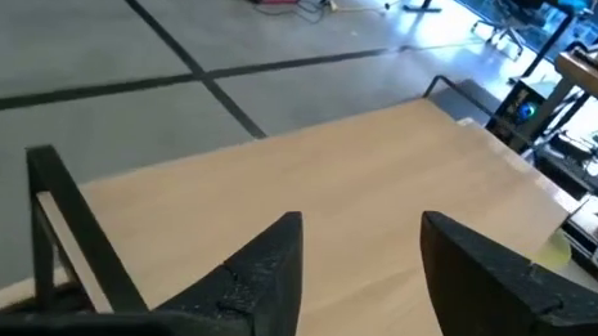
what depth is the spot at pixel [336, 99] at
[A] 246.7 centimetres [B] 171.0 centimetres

[A]

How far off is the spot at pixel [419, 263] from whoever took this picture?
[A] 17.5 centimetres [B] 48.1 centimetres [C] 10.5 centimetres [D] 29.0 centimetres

[D]

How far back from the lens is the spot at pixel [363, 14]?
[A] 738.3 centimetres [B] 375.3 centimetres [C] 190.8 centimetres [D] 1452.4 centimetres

[B]

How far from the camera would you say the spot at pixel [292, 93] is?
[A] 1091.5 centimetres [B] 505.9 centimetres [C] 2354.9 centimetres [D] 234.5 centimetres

[D]

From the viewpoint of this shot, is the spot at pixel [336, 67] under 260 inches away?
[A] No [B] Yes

[B]

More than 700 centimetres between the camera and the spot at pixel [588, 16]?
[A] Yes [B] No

[B]

